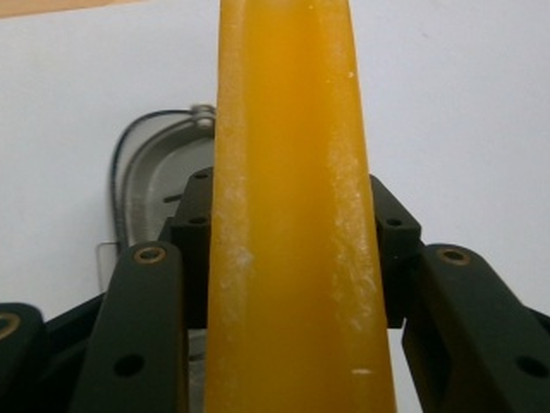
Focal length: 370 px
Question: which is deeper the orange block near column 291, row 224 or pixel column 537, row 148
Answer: pixel column 537, row 148

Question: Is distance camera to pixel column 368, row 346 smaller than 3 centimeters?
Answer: no

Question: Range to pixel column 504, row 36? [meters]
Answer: 0.263

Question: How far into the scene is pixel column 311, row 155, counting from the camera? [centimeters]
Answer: 7.9

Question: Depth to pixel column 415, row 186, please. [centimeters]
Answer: 21.5

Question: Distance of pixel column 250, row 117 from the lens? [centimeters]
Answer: 8.1

